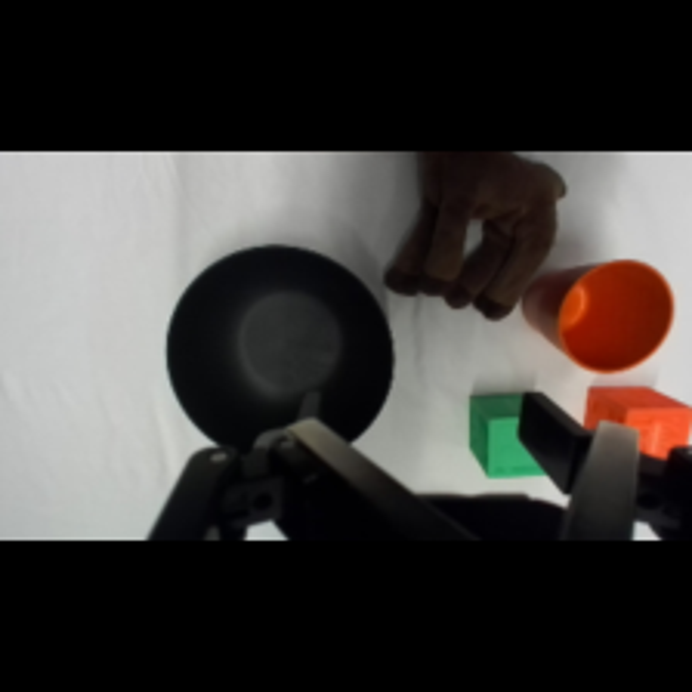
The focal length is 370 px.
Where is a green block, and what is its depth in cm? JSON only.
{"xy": [498, 434], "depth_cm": 31.4}
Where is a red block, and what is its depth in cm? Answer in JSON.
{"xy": [641, 418], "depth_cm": 30.5}
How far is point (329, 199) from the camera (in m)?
0.320
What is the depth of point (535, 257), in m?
0.290
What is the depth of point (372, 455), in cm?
37.9
